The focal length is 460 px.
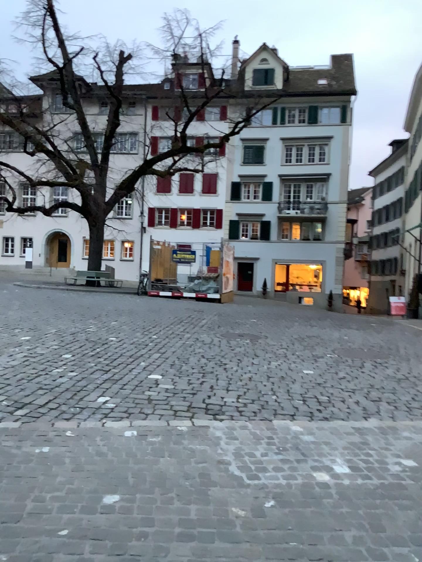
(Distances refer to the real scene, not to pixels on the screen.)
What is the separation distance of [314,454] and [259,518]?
1.04 m

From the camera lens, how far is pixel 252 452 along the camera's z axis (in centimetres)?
335

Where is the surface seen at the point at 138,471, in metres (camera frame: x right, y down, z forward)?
(-0.45, 1.24, 2.91)

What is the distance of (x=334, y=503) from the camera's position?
106 inches

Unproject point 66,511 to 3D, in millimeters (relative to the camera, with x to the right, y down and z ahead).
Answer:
(-747, 1228, 2398)

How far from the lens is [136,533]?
2266 millimetres

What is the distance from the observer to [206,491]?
8.84 ft

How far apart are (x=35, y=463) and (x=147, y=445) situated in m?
0.77

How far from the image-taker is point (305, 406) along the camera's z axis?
4.52 m

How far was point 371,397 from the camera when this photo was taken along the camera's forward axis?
4844 millimetres

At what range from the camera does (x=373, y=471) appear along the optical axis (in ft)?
10.3

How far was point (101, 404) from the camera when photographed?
14.2 feet

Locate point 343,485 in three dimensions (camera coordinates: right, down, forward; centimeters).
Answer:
(84, 132, 291)

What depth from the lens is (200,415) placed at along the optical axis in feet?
13.7
